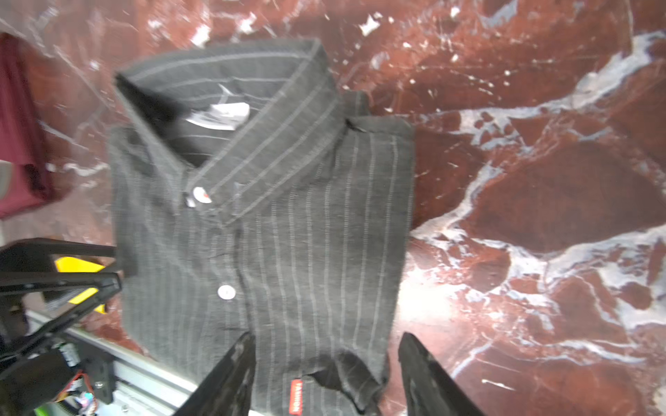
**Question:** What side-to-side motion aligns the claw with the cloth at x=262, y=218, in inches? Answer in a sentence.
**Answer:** The off-center distance of the cloth at x=262, y=218 from the gripper centerline is 1.6 inches to the left.

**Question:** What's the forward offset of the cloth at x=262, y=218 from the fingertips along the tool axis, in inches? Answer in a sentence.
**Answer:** Moving straight along its axis, the tool tip reaches the level of the cloth at x=262, y=218 after 3.0 inches.

